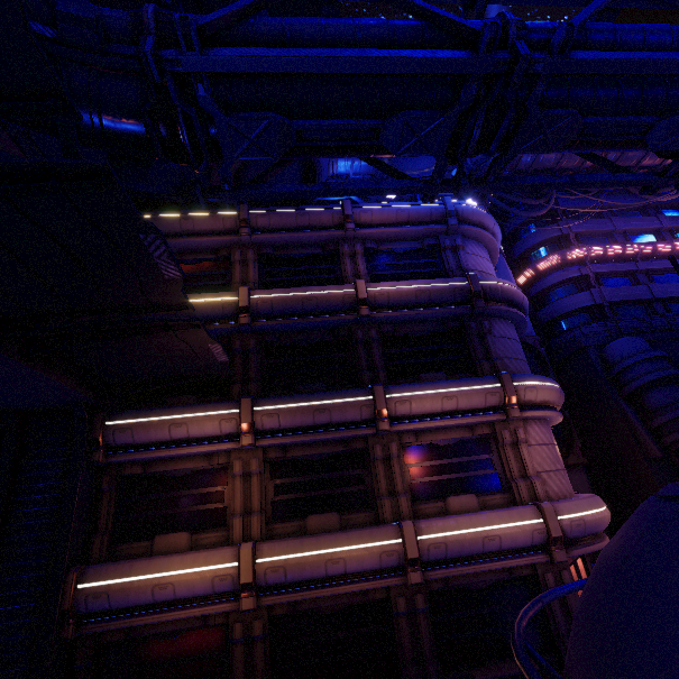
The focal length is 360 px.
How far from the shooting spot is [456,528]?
11.5 metres

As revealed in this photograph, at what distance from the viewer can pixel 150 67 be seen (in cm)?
459

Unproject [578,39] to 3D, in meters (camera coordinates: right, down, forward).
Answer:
(3.60, -4.51, 5.48)

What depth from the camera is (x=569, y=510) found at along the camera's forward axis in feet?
39.7

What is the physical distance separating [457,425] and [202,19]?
13371mm

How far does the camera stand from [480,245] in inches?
738

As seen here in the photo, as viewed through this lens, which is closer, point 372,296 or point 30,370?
point 30,370

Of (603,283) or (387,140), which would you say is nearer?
(387,140)

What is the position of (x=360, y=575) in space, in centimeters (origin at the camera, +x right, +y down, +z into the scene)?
(66, 740, 1115)

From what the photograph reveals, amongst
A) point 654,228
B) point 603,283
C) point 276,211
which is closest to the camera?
point 276,211

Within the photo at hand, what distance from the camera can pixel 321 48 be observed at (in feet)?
15.9

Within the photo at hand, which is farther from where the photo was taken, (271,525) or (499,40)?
(271,525)

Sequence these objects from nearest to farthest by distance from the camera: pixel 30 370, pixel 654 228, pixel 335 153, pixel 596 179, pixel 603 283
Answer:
pixel 335 153 → pixel 596 179 → pixel 30 370 → pixel 603 283 → pixel 654 228

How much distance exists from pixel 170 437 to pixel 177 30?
11.4m

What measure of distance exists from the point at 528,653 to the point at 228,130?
7.89 m

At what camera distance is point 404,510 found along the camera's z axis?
1224 centimetres

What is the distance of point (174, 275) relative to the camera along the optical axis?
738 cm

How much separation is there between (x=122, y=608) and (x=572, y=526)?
14238 mm

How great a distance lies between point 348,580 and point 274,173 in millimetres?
11608

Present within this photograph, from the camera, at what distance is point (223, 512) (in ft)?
40.6

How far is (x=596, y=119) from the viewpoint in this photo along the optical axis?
20.6ft

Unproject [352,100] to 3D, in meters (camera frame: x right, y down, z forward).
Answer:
(0.22, -4.00, 6.08)

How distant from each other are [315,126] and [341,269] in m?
11.0
